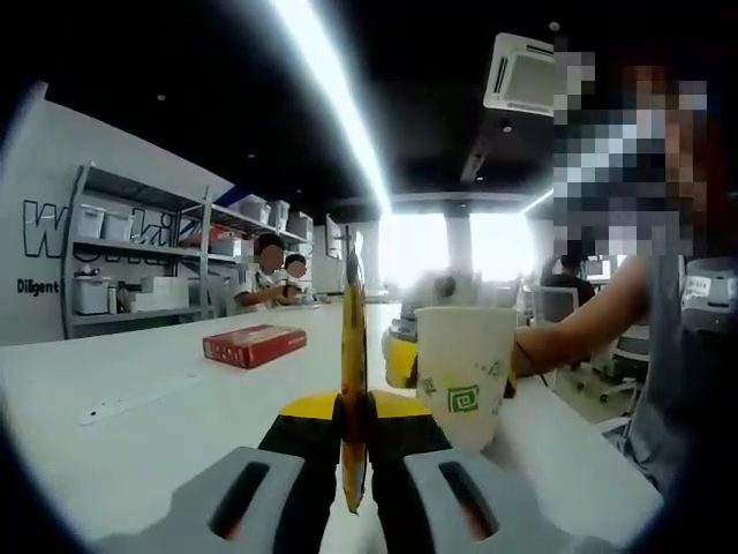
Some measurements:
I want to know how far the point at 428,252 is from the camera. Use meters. around 4.840 m
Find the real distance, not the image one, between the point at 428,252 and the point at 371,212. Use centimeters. around 149.1 cm
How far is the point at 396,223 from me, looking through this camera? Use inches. around 199.5 in
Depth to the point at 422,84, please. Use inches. around 70.3 in
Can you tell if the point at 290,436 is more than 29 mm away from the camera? yes
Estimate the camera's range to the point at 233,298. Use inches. around 59.9 in
